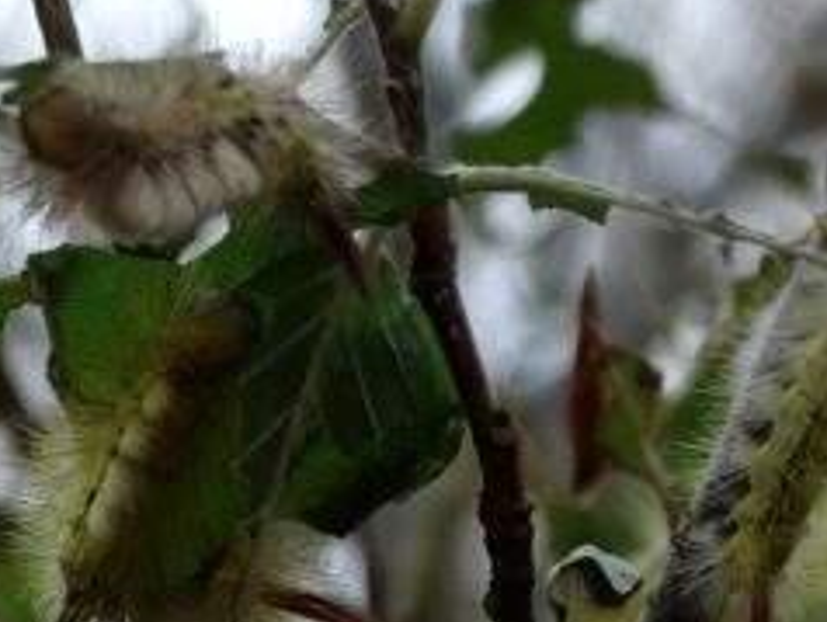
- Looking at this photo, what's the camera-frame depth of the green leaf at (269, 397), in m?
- approx. 0.290 m
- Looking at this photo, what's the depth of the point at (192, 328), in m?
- approx. 0.288 m
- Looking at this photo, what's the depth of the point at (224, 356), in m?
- approx. 0.287 m
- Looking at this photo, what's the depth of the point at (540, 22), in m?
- approx. 0.468 m
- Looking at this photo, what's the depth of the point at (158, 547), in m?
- approx. 0.292 m
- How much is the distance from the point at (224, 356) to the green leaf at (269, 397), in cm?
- approx. 0.5 cm
